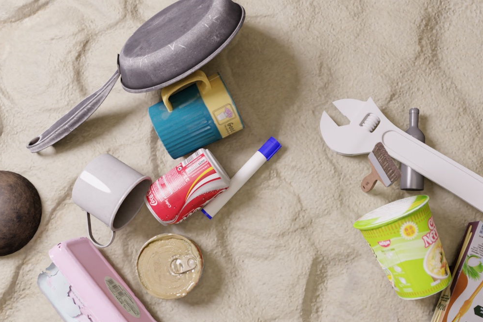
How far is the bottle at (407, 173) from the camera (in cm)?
61.0
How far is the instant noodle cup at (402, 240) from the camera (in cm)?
56.7
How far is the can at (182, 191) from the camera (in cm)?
59.3
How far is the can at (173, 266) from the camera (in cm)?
59.4
